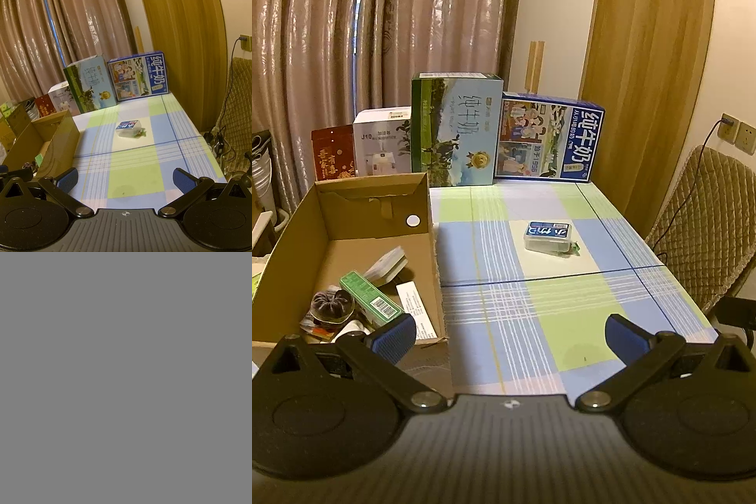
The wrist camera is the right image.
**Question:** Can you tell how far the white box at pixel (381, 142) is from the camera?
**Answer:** 0.580 metres.

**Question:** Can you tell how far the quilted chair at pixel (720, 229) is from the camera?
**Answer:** 0.743 metres.

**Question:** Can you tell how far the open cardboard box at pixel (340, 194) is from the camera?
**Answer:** 0.445 metres.

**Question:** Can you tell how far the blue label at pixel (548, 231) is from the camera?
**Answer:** 0.529 metres.

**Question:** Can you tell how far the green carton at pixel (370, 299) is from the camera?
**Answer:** 0.339 metres.

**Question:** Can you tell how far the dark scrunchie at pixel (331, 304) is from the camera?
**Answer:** 0.304 metres.

